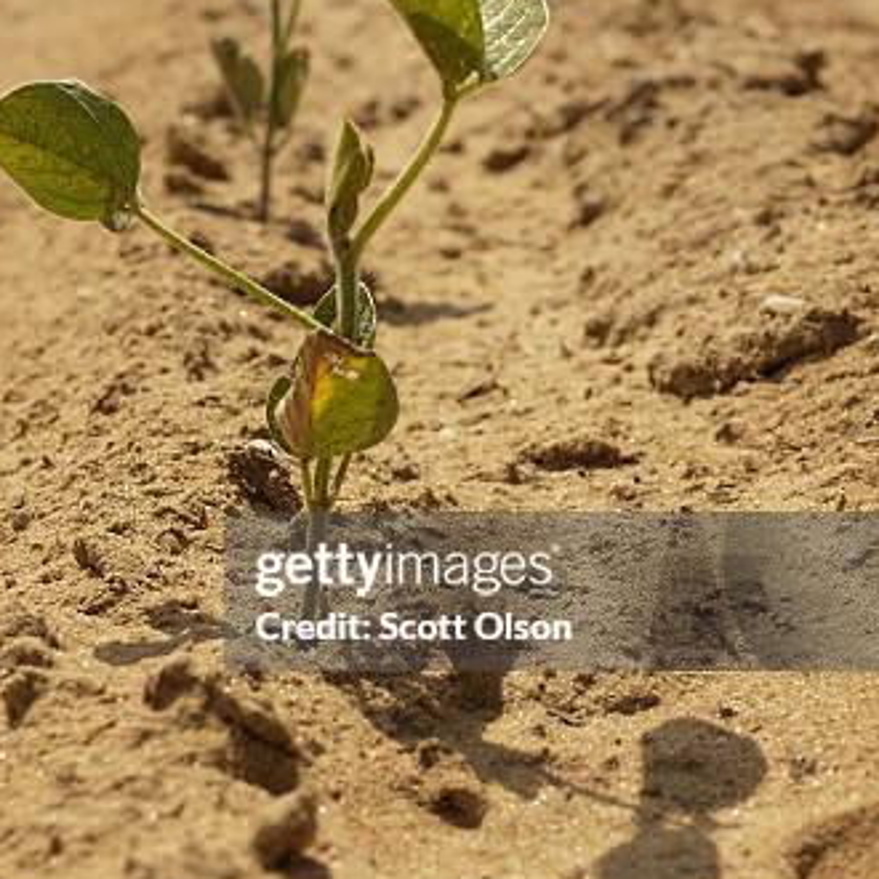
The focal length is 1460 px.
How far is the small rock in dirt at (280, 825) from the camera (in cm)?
140.6
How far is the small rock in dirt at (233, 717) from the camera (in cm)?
153.1
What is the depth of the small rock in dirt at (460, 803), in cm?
157.0
